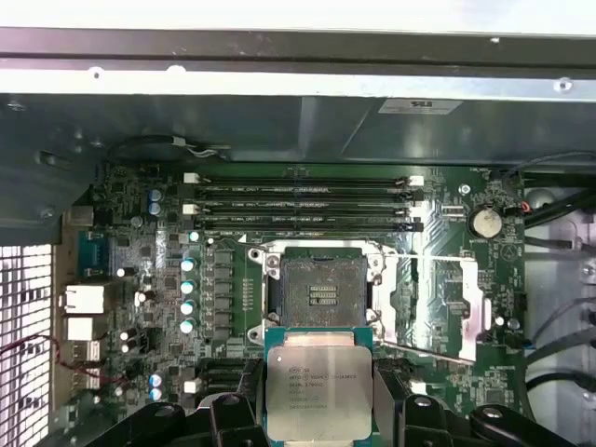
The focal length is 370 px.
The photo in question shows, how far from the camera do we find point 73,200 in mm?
203

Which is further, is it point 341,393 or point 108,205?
point 108,205

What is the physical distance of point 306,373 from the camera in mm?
149

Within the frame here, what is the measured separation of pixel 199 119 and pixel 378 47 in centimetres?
9.7

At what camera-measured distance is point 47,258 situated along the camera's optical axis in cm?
21.2

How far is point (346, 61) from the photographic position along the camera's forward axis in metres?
0.108

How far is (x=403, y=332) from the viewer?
0.840ft

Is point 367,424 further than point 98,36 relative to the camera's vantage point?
Yes

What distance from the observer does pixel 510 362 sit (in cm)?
25.8

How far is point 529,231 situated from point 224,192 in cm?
22.8

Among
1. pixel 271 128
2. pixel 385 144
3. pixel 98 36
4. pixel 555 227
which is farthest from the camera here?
pixel 555 227

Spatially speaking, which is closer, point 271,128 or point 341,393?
point 341,393

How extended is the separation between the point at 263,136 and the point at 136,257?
129 mm

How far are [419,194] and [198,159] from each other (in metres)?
0.149

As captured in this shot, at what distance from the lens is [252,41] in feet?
0.347

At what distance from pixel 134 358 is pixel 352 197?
185mm

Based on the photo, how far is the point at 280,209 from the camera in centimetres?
25.4

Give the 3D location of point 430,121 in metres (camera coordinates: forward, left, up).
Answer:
(0.167, -0.061, 0.049)

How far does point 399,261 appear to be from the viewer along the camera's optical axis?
10.12 inches

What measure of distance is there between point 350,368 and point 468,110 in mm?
115

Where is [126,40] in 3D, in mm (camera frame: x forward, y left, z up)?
(105, 49, 54)

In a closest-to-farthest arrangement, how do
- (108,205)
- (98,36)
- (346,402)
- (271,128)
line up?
(98,36)
(346,402)
(271,128)
(108,205)

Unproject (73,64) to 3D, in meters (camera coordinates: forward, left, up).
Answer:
(0.105, 0.065, 0.047)
